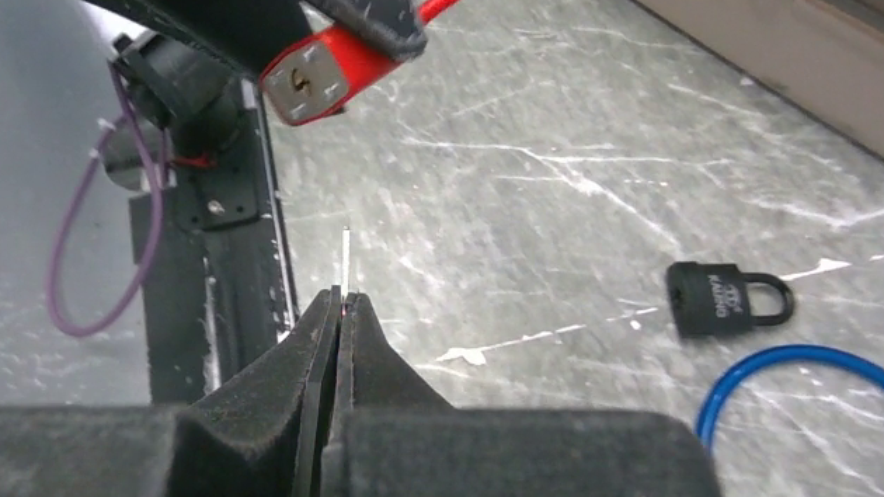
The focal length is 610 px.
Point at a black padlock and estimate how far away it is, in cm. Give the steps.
Pixel: (707, 287)
Opposite edges: (670, 300), (793, 296)
Span in pixels = √((793 − 670)² + (300 − 296)²) = 123 px
Actual span ≈ 9.1 cm
Depth = focal length × actual span ÷ span in pixels = 610 × 9.1 ÷ 123 = 45.1 cm
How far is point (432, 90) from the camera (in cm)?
57.1
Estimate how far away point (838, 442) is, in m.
0.426
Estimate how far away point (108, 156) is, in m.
0.562
